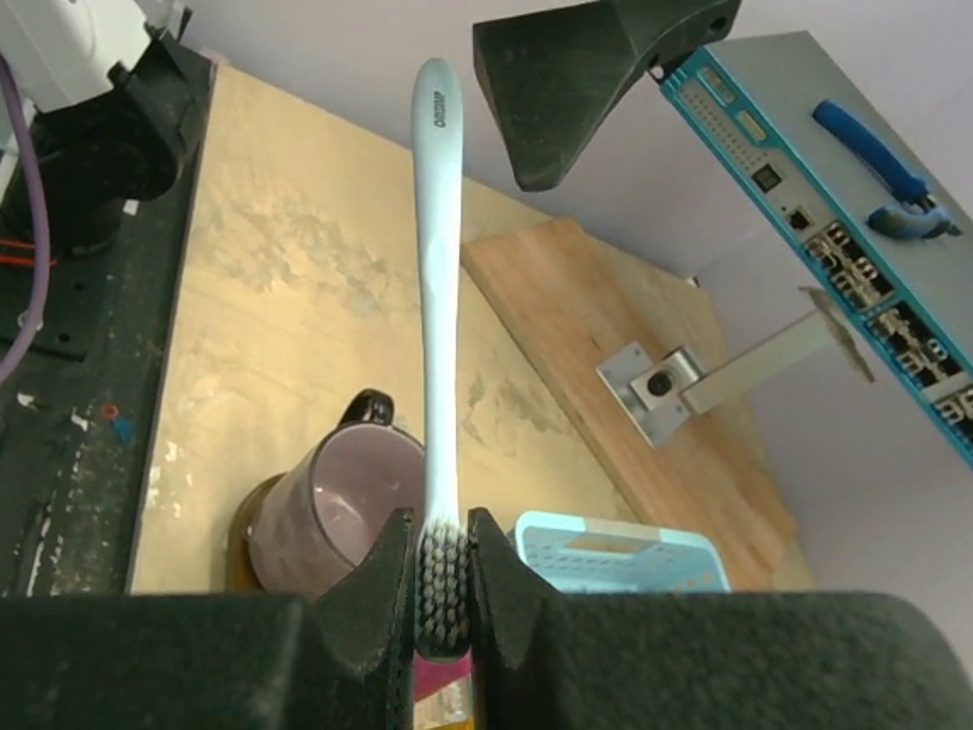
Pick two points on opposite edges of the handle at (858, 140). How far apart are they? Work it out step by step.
Physical size ≈ 10.8 cm
Edges: (819, 104), (921, 199)
Size in the image = sqrt((921 - 819)^2 + (199 - 104)^2) = 139 px
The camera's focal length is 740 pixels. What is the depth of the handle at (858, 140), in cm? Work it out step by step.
Distance = focal length * physical size / size in the image = 740 * 10.8 / 139 = 57.5 cm
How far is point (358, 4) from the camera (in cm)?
69.0
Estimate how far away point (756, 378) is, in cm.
68.3
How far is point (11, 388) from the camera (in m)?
0.414
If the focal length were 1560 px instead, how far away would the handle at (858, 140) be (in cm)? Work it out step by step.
Distance = focal length * physical size / size in the image = 1560 * 10.8 / 139 = 121.2 cm
